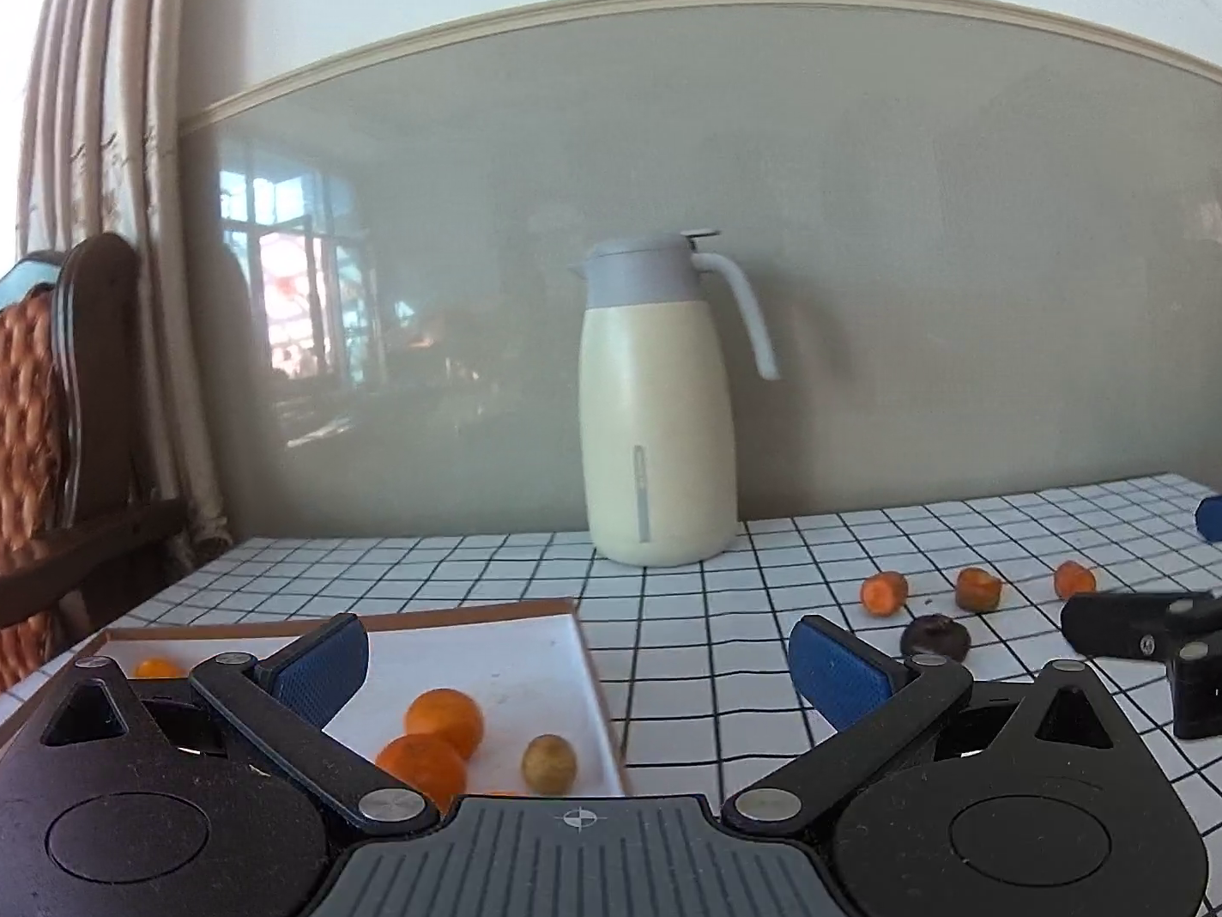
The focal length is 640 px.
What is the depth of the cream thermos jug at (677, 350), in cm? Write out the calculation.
True size ≈ 27.2 cm
Edges: (677, 233), (677, 565)
Size in the image = 565 - 233 = 332 px
Distance = focal length * true size / size in the image = 640 * 27.2 / 332 = 52.4 cm
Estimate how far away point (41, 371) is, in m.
0.54
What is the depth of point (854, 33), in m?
0.53
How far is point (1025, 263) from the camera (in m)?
0.55
